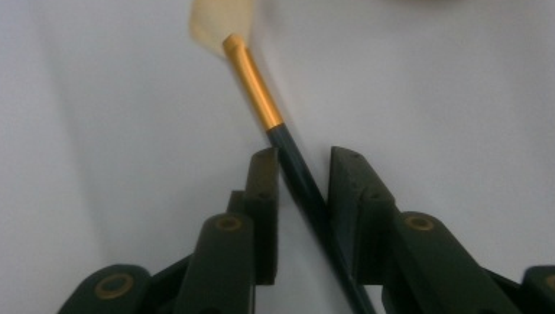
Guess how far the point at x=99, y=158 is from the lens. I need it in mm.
110 mm
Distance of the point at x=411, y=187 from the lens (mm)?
108 mm
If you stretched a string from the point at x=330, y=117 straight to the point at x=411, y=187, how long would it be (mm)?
37 mm
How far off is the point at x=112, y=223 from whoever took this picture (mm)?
109 mm
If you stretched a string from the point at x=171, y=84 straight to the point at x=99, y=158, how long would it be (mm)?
36 mm
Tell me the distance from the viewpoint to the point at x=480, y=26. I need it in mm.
110 mm
